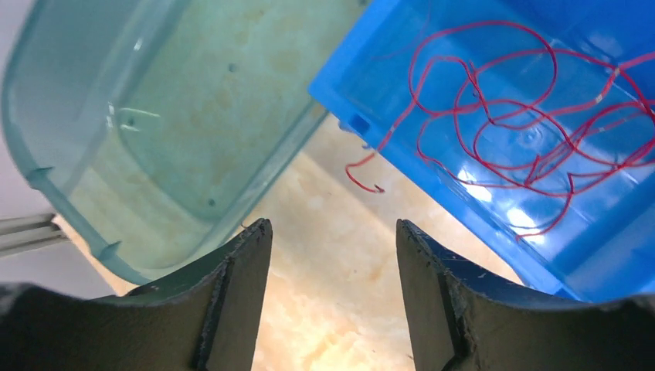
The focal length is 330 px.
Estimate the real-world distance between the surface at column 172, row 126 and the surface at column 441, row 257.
Around 32.6 cm.

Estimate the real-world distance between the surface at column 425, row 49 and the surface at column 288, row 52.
Around 12.0 cm.

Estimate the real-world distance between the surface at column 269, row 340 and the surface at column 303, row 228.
Around 12.4 cm.

